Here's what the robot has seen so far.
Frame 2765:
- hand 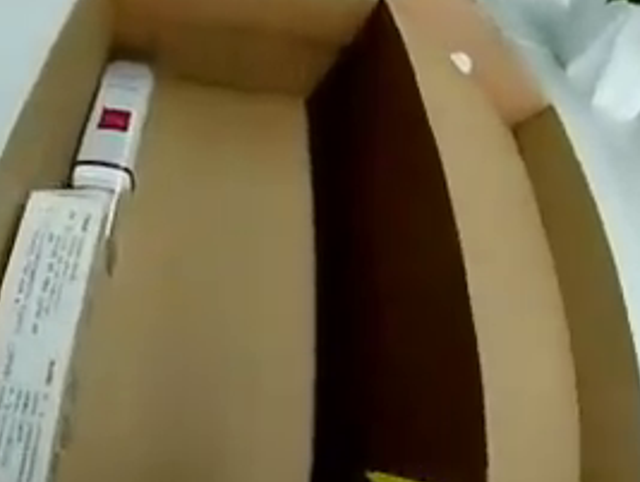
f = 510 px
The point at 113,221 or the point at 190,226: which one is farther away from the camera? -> The point at 190,226
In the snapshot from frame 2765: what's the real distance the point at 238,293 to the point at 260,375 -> 0.040 metres
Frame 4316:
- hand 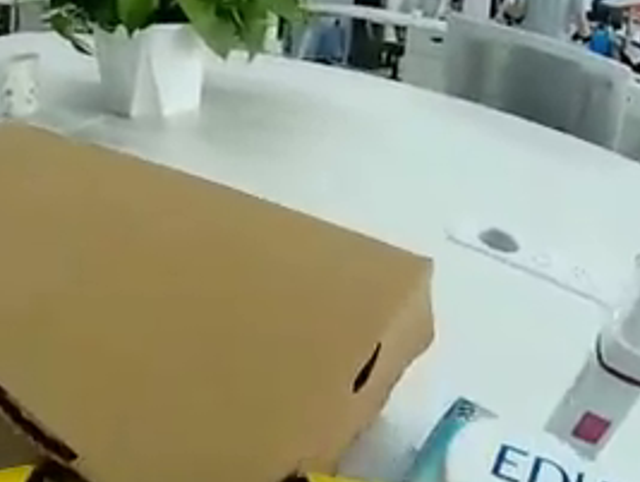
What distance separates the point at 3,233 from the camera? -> 0.163 metres
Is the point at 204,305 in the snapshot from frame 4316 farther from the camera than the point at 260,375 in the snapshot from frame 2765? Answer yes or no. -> No
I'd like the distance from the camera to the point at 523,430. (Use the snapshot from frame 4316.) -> 0.173 metres
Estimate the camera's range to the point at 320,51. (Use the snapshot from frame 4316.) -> 4.252 metres
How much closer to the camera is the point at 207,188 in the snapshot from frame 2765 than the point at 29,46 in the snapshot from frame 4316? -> 0.911 metres
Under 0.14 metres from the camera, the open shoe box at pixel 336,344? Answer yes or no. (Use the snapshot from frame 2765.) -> No
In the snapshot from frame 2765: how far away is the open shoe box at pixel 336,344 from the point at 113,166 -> 0.131 metres
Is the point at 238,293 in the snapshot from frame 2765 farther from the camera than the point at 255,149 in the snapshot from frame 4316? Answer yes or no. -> No
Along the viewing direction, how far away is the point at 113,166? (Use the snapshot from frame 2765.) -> 0.213 metres
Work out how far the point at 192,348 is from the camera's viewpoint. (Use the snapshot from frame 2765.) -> 0.209 metres
